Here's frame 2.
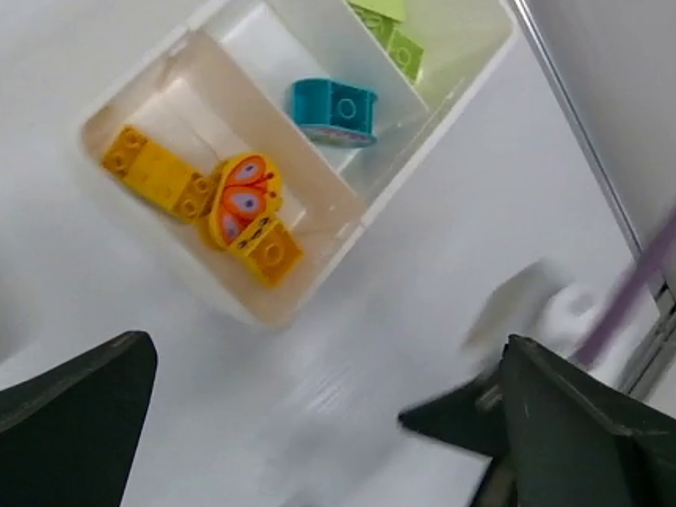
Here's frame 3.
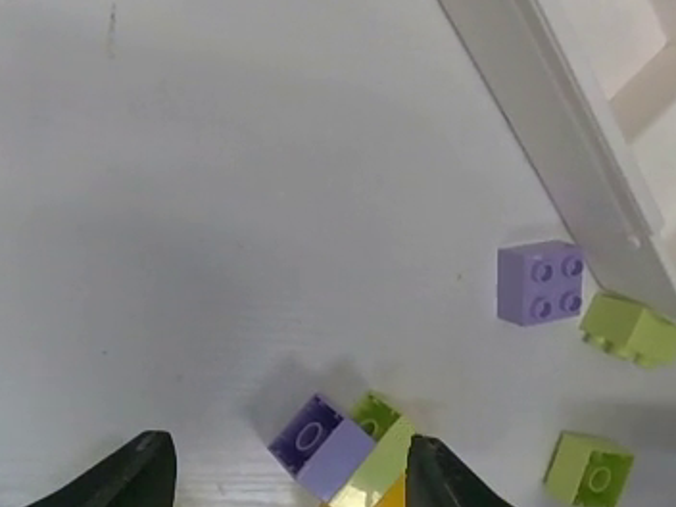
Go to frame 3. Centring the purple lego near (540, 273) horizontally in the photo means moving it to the left.
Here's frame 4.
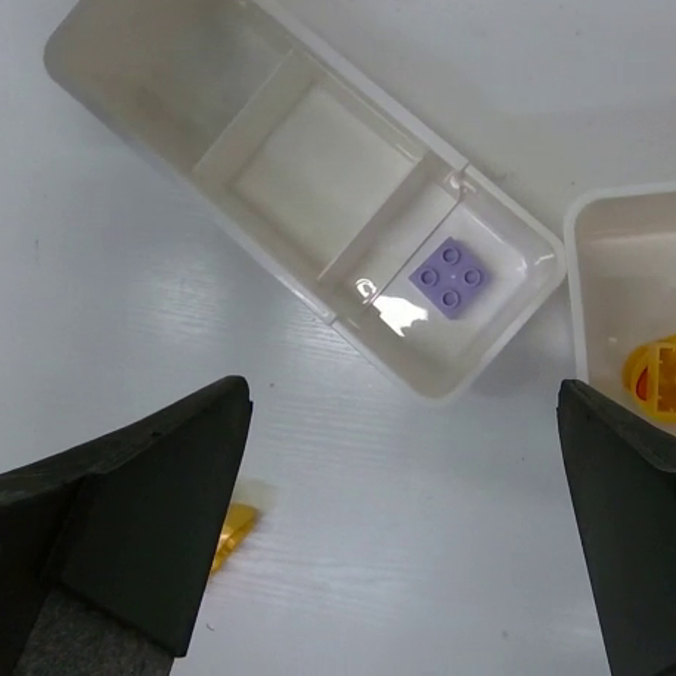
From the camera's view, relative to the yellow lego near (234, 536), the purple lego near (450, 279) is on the right.
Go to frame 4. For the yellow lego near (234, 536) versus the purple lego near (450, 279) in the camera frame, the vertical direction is down.
